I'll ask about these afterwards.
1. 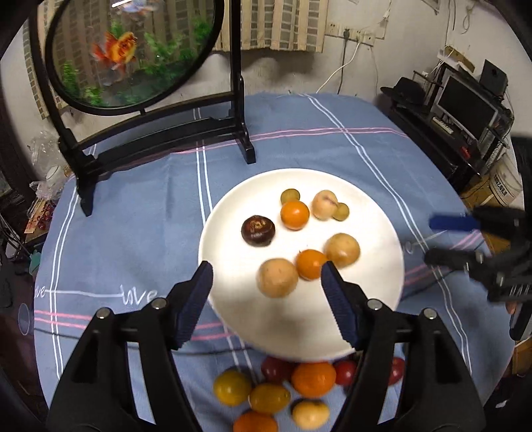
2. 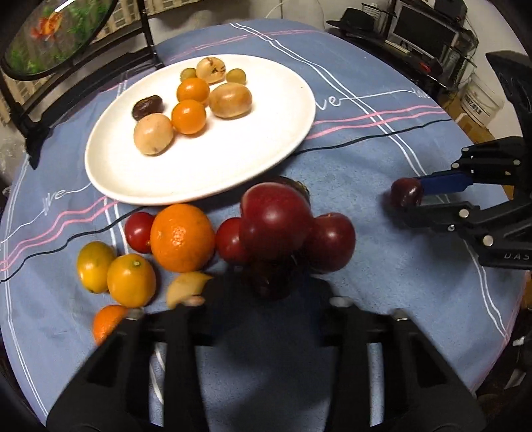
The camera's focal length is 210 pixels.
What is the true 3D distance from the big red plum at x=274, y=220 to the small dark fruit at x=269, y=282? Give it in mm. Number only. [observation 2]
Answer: 43
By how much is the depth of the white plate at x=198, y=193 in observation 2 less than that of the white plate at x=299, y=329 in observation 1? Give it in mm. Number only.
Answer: 67
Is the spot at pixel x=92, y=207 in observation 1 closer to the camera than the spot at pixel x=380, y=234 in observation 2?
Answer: nope
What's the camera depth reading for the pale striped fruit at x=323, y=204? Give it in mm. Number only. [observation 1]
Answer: 258
